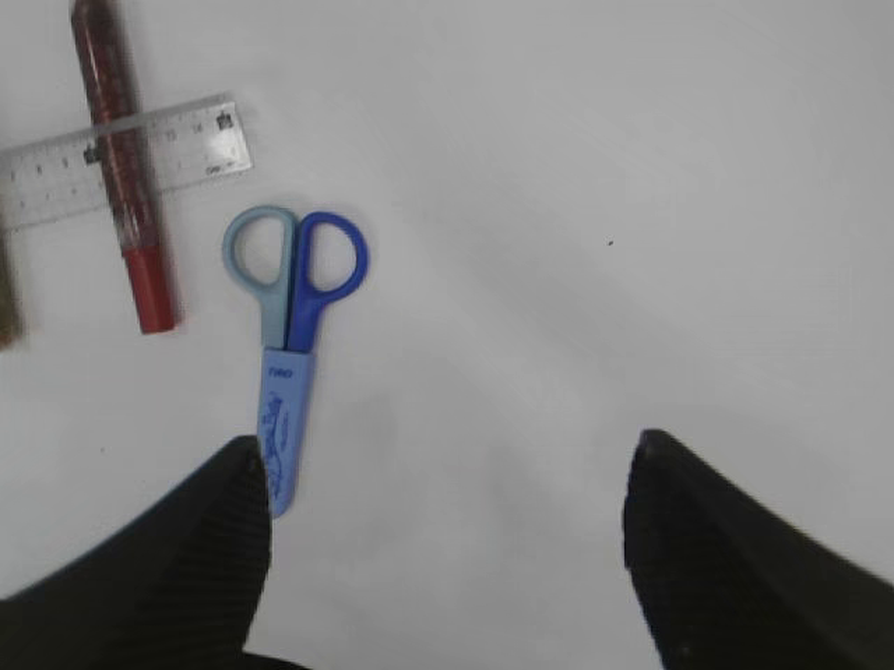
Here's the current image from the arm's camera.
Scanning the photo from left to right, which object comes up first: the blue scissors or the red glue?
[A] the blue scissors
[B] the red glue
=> [B] the red glue
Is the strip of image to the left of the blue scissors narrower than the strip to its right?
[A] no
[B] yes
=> [B] yes
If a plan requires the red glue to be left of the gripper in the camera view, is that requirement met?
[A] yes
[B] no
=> [A] yes
